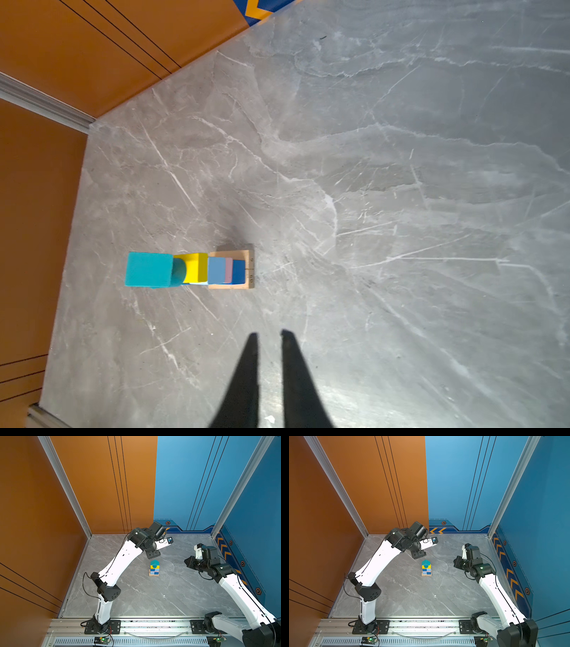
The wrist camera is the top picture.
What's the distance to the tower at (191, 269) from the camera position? 10.3 inches.
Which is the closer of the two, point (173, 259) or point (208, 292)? Point (173, 259).
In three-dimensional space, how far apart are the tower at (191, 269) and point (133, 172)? 15.8 inches.
